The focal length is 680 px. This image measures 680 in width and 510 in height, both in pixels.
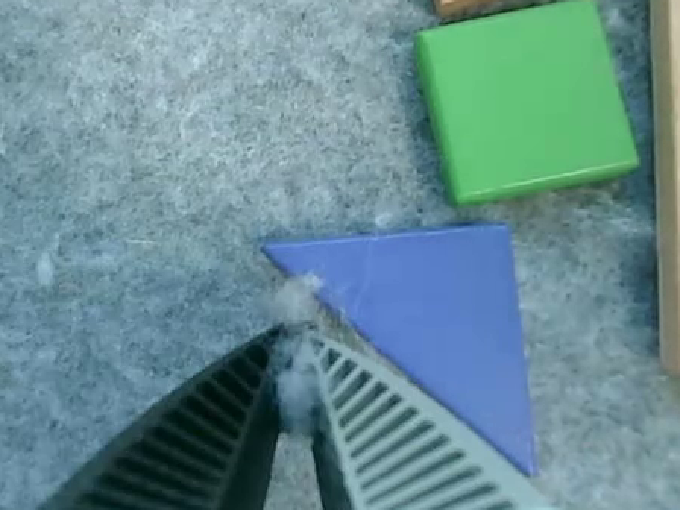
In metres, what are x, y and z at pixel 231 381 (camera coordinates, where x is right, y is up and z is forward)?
(-0.018, -0.020, 0.111)

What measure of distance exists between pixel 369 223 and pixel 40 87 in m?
0.077

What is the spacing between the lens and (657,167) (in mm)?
131

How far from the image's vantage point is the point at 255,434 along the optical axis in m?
0.104

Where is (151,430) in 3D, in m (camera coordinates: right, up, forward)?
(-0.027, -0.025, 0.097)

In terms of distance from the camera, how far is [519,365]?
126 millimetres

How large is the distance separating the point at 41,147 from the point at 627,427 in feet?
0.429

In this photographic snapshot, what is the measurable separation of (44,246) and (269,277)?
1.89 inches

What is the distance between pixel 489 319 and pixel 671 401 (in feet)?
0.127

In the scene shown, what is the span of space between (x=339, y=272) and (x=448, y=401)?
31 mm

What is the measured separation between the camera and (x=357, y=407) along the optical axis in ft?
0.334

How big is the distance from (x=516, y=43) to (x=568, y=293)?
0.049 meters

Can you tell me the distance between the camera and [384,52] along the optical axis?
14.1 cm

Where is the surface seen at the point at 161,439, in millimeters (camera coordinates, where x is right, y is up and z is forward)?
(-25, -26, 96)

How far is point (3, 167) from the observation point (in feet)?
0.476

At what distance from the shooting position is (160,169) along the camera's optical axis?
14.2 centimetres

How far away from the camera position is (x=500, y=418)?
12.5cm

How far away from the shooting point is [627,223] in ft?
0.443
